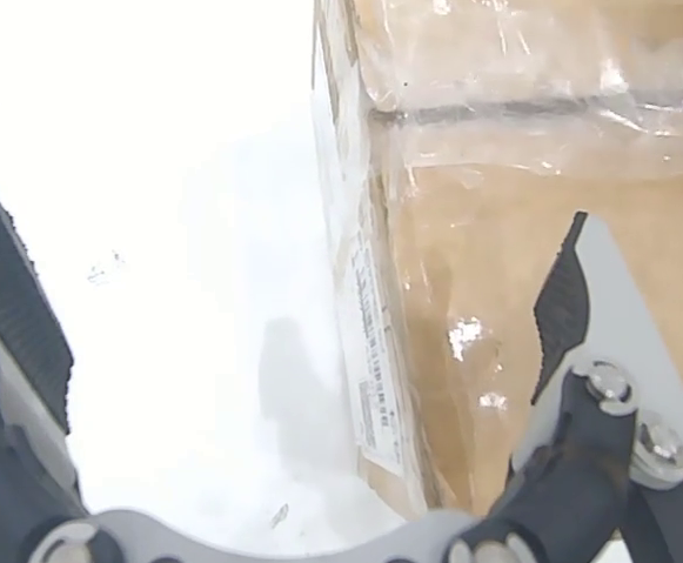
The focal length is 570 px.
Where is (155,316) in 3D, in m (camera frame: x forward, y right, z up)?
(0.323, -0.107, -0.021)

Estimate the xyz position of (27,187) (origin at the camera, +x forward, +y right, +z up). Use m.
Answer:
(0.331, -0.197, 0.057)

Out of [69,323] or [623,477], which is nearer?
[623,477]

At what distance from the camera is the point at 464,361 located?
16.4cm

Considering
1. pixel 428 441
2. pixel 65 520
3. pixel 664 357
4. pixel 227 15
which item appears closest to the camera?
pixel 65 520

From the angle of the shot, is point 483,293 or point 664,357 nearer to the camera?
point 664,357

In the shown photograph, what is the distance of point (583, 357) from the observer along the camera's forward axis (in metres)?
0.096

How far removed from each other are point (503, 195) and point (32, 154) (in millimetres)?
299

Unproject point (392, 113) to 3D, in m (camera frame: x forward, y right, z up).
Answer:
(0.182, 0.017, 0.055)

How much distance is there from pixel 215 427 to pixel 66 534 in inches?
10.13

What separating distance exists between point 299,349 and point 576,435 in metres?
0.249

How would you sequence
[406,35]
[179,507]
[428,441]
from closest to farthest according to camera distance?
[428,441]
[406,35]
[179,507]

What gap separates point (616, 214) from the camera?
180 millimetres

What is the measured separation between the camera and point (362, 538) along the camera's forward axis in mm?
310

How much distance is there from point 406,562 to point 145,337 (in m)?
0.278

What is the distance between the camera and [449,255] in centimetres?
17.3

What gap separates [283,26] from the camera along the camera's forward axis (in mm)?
371

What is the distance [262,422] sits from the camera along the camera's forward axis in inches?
12.48

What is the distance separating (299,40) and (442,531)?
359 mm

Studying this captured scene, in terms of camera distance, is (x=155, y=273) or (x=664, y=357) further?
(x=155, y=273)

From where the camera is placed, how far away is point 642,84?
19.1 centimetres

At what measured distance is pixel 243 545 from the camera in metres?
0.304

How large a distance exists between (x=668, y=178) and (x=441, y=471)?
0.117 m
